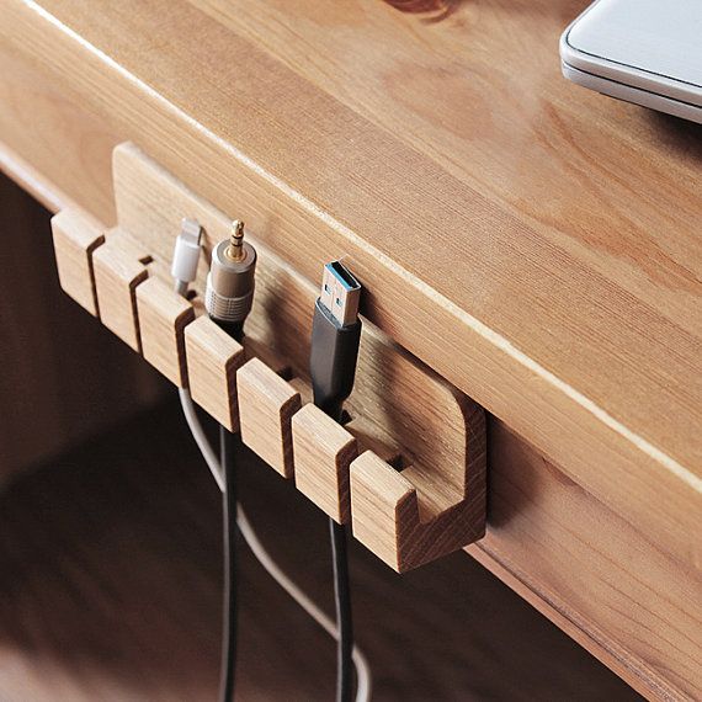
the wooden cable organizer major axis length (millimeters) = 153
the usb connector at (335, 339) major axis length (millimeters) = 42
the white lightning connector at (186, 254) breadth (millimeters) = 7
